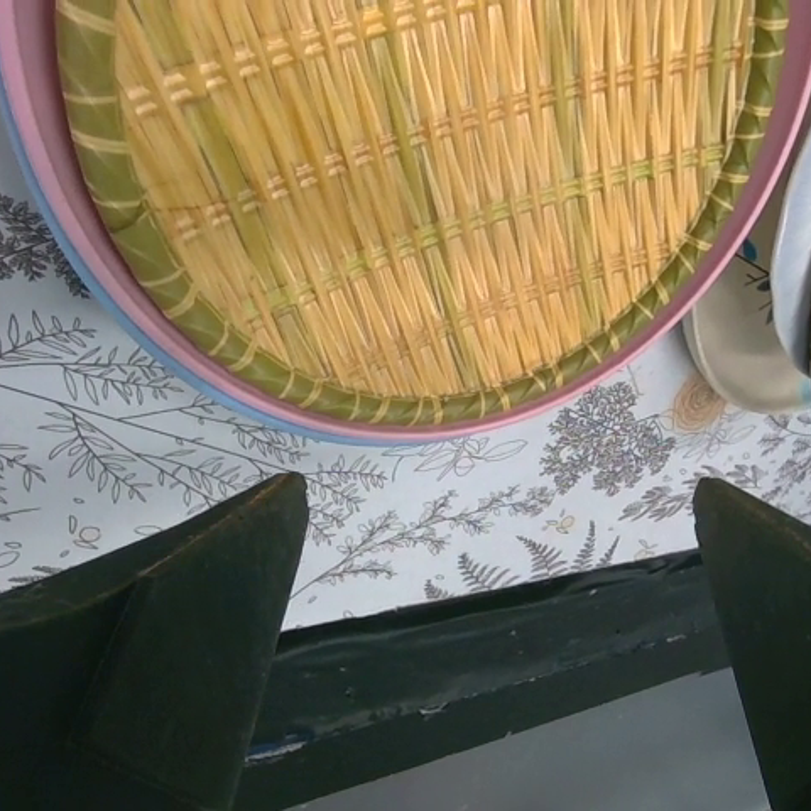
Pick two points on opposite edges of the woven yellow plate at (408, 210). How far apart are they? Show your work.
Real span: about 17.1 cm
Edges: (102, 212), (729, 212)
Span in pixels = 729 - 102 = 627 px
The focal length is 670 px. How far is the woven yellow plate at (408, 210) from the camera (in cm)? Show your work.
Depth = focal length * real span / span in pixels = 670 * 17.1 / 627 = 18.3 cm
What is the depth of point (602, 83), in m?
0.179
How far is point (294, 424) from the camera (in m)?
0.186
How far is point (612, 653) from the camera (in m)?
0.423
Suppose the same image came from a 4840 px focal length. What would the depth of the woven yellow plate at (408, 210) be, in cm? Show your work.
Depth = focal length * real span / span in pixels = 4840 * 17.1 / 627 = 132.0 cm
